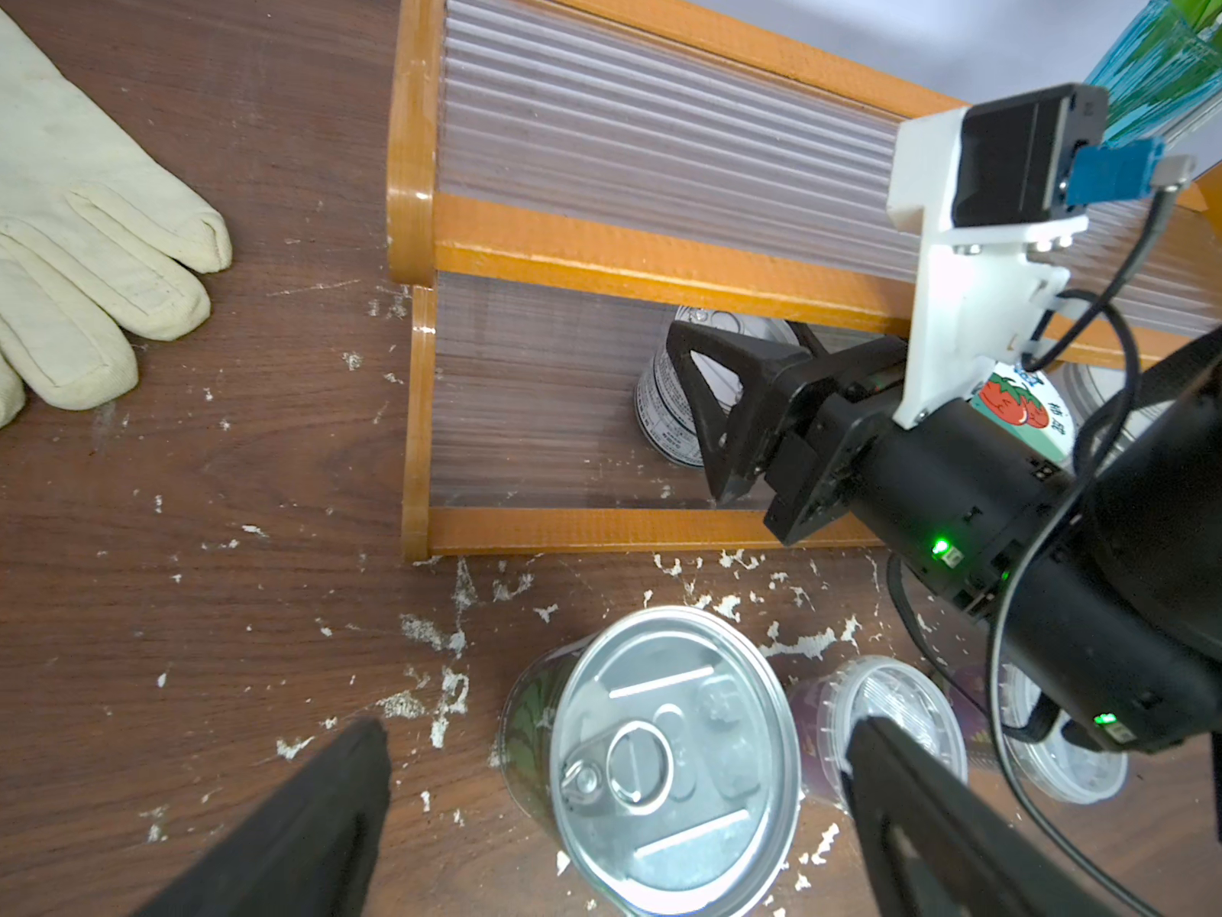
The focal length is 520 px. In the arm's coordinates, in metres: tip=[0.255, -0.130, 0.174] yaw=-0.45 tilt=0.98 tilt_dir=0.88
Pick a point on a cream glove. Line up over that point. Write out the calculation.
Cream glove: pixel (33, 224)
Going straight down, the gripper lands at: (556, 739)
Gap right in the image ≈ -0.234 m
Gap up in the image ≈ 0.198 m
Image right, in the arm's axes = (cos(yaw), sin(yaw)) = (cos(-0.45), sin(-0.45)) = (0.900, -0.435)
Image up, in the arm's axes = (-sin(yaw), cos(yaw)) = (0.435, 0.900)
Move = gap right × image right + gap up × image up = -0.234 × (0.900, -0.435) + 0.198 × (0.435, 0.900) = (-0.124, 0.280) m
New position = tip + move = (0.255, -0.130) + (-0.124, 0.280) = (0.131, 0.150) m
Length of the move = √((-0.124)² + 0.280²) = 0.306 m
Already lined up (within 0.02 m)? 0.306 ≥ 0.02, so no
